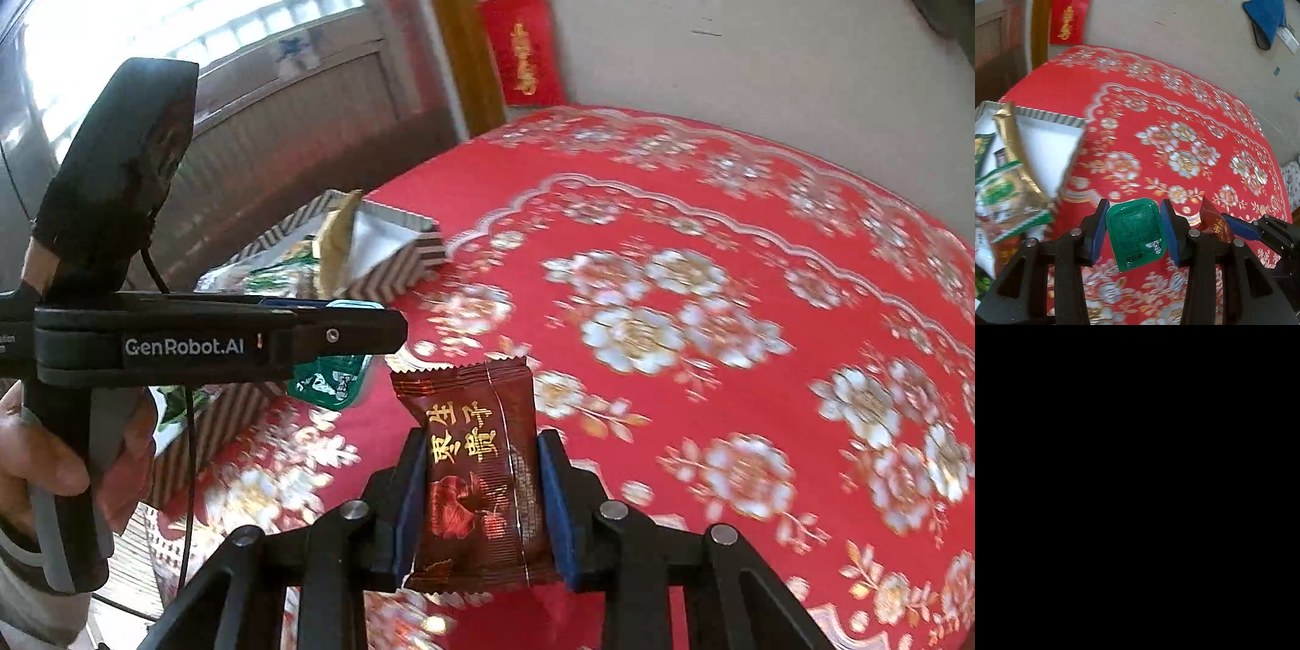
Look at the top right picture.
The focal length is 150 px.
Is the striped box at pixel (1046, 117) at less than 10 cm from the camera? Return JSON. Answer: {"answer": false}
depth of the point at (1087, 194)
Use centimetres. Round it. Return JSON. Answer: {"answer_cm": 17}
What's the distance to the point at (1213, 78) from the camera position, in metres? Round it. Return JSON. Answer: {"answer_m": 0.53}
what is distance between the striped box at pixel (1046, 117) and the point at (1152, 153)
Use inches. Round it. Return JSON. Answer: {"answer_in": 7}
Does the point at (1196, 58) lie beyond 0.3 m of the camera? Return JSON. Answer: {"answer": true}
